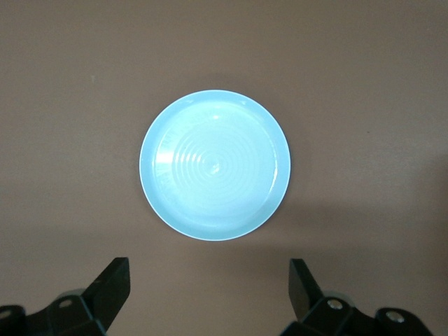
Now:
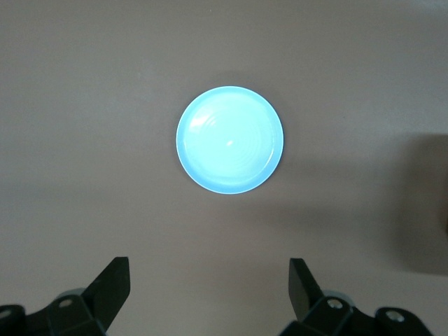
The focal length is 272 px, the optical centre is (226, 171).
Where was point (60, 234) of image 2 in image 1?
out of view
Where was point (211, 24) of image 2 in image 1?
[190, 15]
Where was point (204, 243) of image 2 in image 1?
[181, 316]
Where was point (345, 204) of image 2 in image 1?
[379, 250]
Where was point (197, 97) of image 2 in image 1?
[169, 105]
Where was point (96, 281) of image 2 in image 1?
on the gripper
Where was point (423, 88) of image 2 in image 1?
out of view
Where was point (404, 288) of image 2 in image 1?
out of view
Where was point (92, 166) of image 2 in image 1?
[19, 205]
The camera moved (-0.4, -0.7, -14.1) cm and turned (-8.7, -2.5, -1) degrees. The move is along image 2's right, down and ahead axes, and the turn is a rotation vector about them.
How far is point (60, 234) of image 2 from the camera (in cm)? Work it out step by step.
In image 1: out of view, so can't triangulate
Depth ≈ 52.4 cm
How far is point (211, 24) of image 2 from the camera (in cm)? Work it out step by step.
In image 1: (190, 15)
Lens distortion: small
With the camera's turn undone = (190, 15) rotated by (8.7, 2.5, 1) degrees = (202, -45)
Shift in y = -45 - 24 = -69 px
Pixels from centre = -45 - 171 = -216 px
Depth = (focal length · move down - pixels from centre · move ahead) / shift = (272 · (-0.7) - (-216) · (-14.1)) / (-69) = (-190.4 - 3045.6) / (-69) = -3236 / (-69) = 46.9 cm
